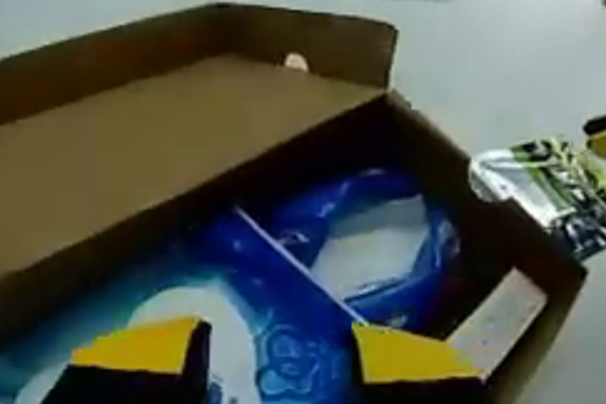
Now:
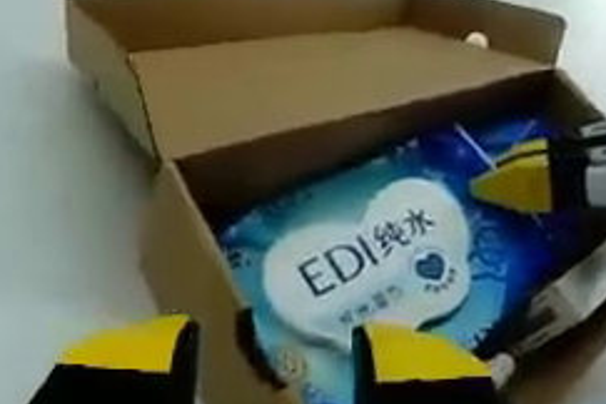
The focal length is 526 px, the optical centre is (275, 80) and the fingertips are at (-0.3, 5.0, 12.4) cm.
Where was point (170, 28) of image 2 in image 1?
out of view
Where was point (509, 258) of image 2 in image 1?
[312, 368]
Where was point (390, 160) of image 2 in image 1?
[159, 263]
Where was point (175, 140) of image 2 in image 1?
out of view
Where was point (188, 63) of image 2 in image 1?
out of view
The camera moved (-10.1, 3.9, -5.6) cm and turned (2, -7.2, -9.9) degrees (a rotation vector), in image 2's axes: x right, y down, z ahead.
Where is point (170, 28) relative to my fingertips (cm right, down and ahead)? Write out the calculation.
In image 1: out of view, so can't triangulate
Estimated depth: about 33.1 cm
Right of the camera = (x - centre x) * depth / focal length = (170 - 275) * 33.1 / 526 = -6.6 cm
Down from the camera = (y - centre y) * depth / focal length = (28 - 80) * 33.1 / 526 = -3.3 cm
Offset = (right, down, depth) - fingertips = (-6.6, -3.3, 33.1) - (-0.3, 5.0, 12.4) = (-6.3, -8.3, 20.7) cm
Is that point where the fingertips would close? no
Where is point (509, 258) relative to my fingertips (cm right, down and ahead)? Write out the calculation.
In image 1: (312, 368)
Lens distortion: too large to triangulate
Estimated depth: about 24.2 cm
Right of the camera: about 12.1 cm
Down from the camera: about 9.2 cm
Offset = (right, down, depth) - fingertips = (12.1, 9.2, 24.2) - (-0.3, 5.0, 12.4) = (12.4, 4.2, 11.8) cm
Is that point where the fingertips would close? no
